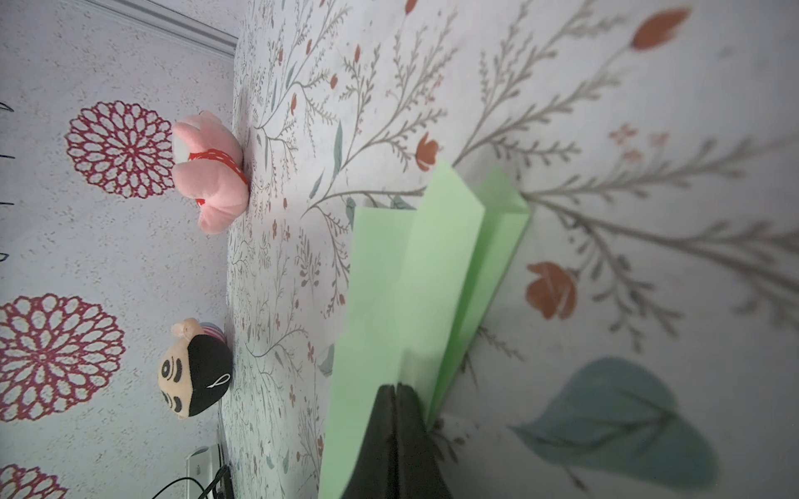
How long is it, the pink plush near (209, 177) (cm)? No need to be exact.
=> 16 centimeters
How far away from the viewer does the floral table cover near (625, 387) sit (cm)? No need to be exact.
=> 5 centimeters
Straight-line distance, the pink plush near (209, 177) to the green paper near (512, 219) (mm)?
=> 368 millimeters
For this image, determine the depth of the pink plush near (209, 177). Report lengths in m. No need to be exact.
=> 0.33 meters
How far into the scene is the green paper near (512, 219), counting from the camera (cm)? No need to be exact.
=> 7 centimeters
